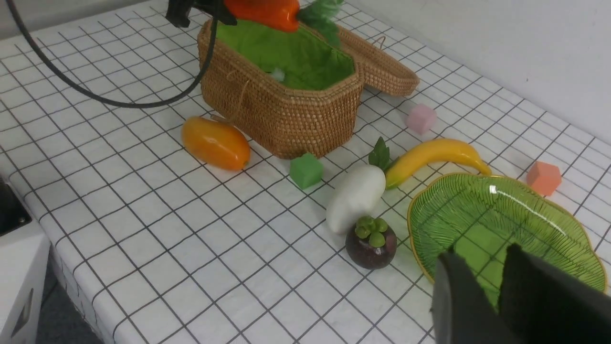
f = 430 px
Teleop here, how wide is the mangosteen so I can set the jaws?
6.2 centimeters
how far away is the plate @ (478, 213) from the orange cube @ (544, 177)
12.1 centimeters
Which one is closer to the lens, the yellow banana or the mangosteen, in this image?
the mangosteen
